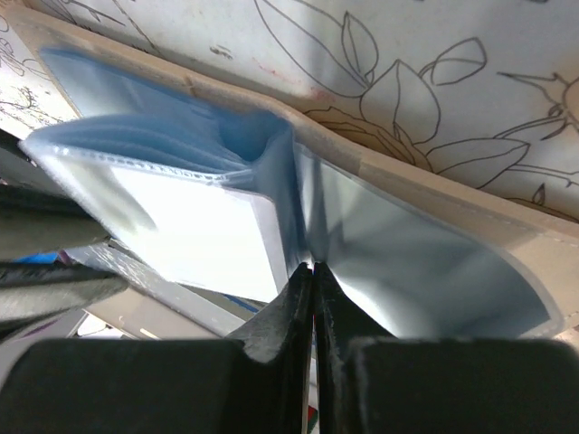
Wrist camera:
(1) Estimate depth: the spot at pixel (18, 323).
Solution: The camera is 0.112 m from the spot at pixel (18, 323).
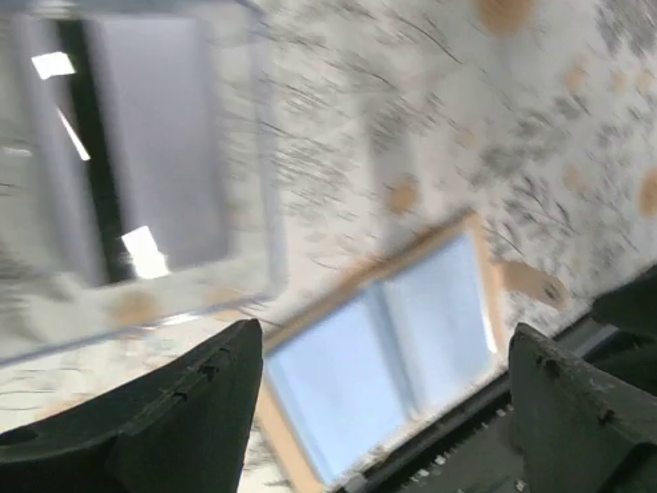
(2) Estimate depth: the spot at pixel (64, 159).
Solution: The camera is 0.214 m from the spot at pixel (64, 159).
